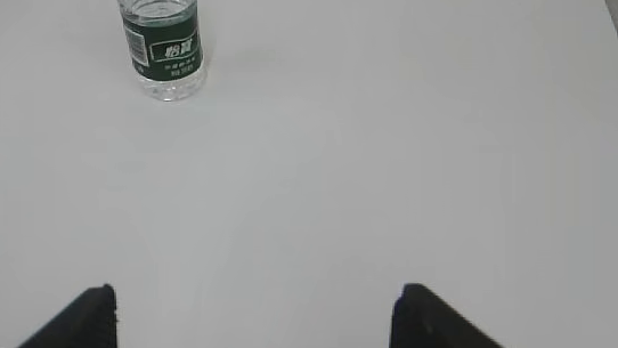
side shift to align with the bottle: Left by 2.4 inches
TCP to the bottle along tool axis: 12.9 inches
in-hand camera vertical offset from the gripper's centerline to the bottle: Up by 0.6 inches
